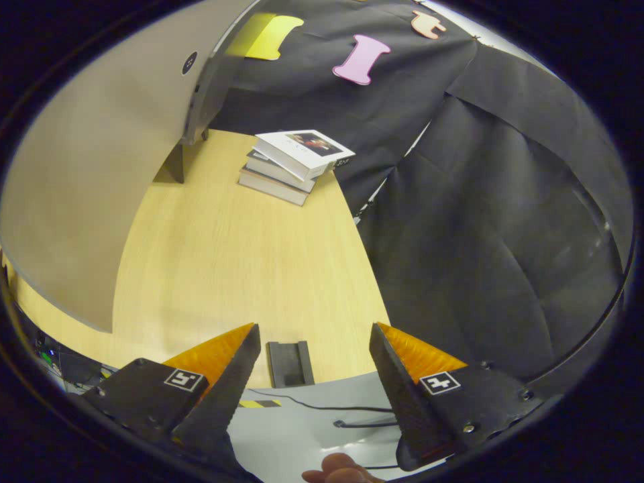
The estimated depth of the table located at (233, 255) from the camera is 14 inches.
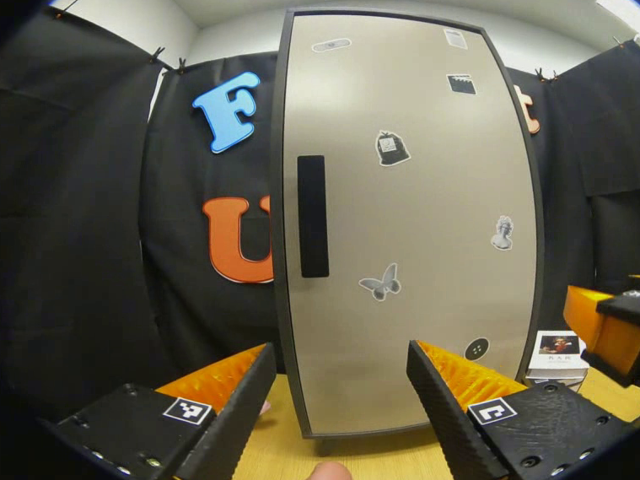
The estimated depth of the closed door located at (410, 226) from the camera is 13 inches.
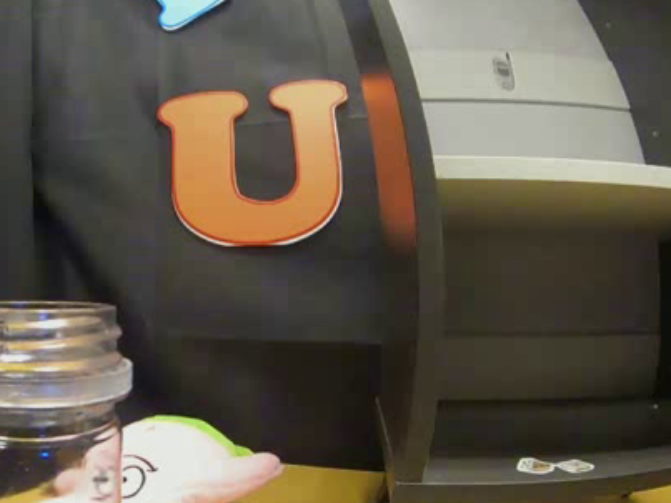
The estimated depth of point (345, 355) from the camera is 30 inches.
